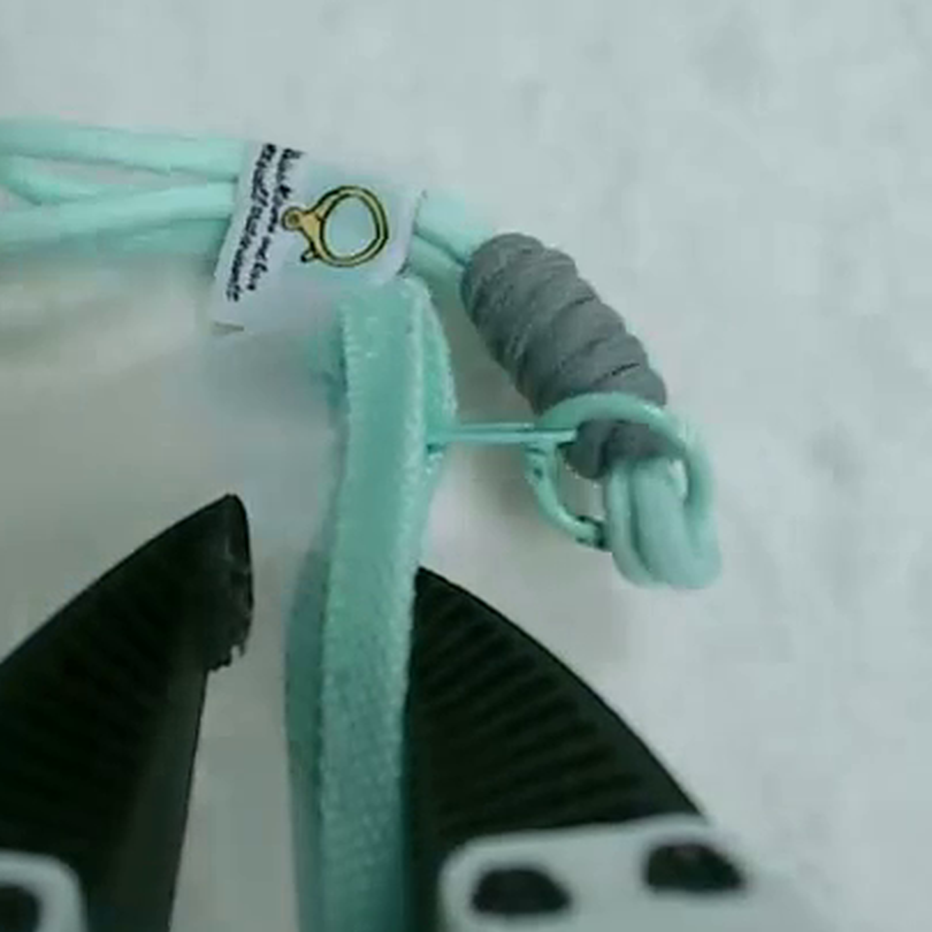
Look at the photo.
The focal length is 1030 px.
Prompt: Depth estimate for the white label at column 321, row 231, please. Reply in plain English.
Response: I'd estimate 16.8 cm.

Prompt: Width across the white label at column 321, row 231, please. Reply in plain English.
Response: Looks like 2.9 cm.

